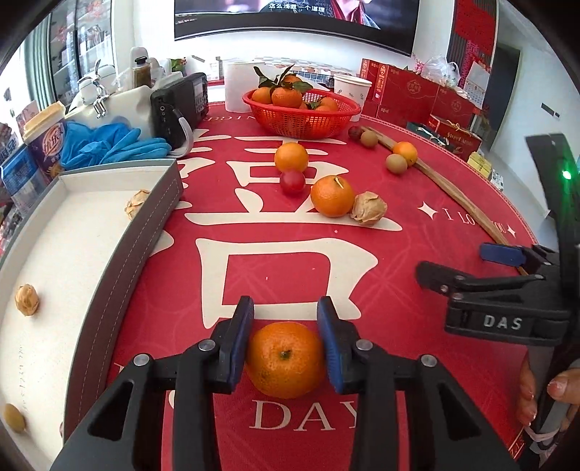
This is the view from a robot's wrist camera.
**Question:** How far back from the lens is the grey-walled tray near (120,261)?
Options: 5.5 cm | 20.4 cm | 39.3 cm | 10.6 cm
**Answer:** 10.6 cm

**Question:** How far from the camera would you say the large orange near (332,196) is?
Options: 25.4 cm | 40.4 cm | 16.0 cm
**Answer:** 16.0 cm

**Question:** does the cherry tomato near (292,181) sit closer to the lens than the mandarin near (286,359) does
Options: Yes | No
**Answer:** No

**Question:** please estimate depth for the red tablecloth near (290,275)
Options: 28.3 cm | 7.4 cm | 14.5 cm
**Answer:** 14.5 cm

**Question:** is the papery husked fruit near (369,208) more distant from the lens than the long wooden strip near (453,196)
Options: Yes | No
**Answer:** No

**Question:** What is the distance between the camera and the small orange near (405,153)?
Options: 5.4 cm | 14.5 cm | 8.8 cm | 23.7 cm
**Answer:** 23.7 cm

